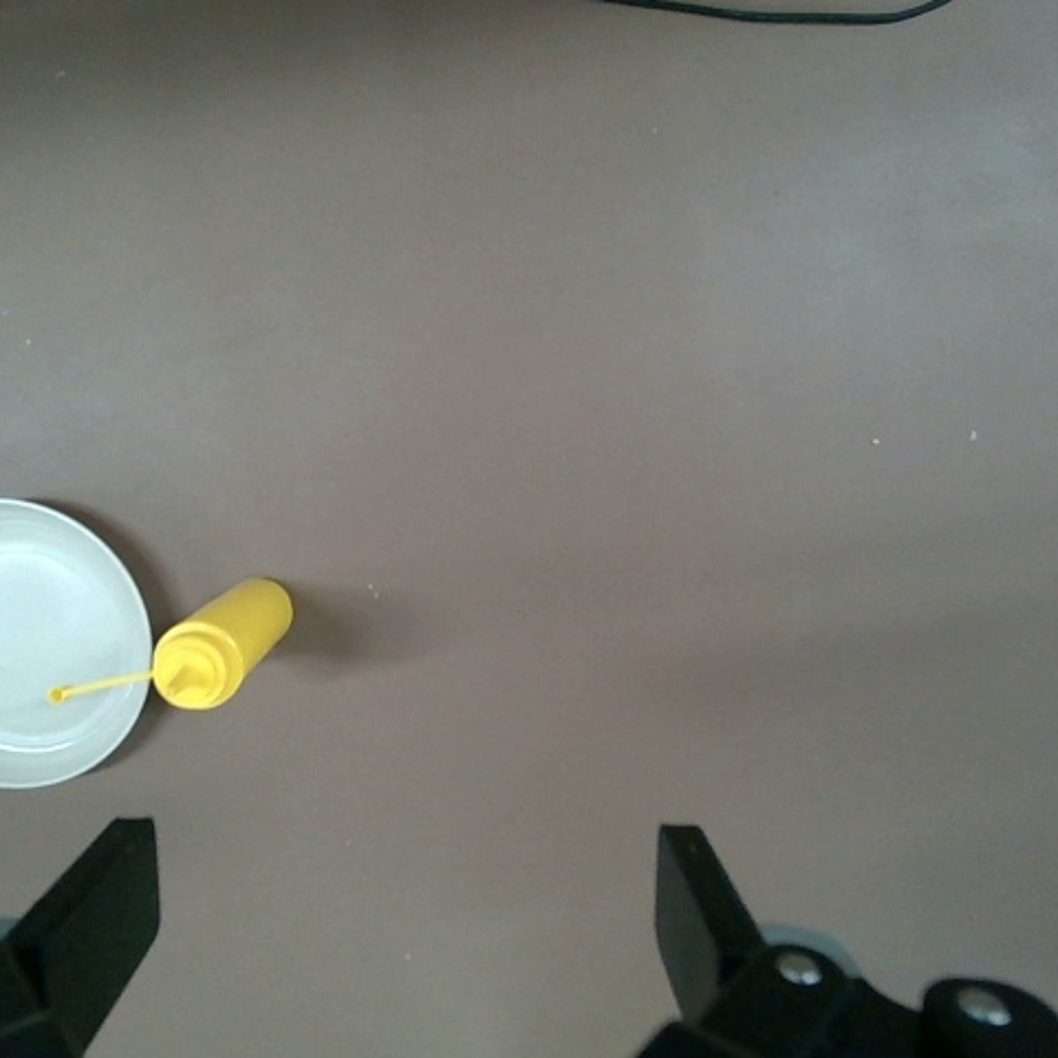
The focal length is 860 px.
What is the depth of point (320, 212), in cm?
55.5
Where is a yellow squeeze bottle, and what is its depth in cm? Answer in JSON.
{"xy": [203, 660], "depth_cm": 43.7}
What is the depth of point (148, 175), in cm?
55.3
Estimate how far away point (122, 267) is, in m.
0.561
